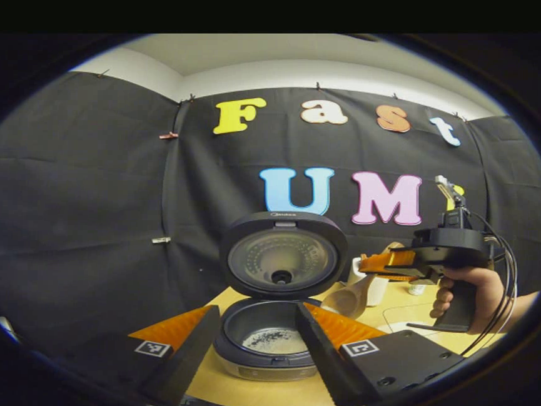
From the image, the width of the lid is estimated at twenty-four centimetres.
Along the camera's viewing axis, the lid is thirty-seven centimetres out.
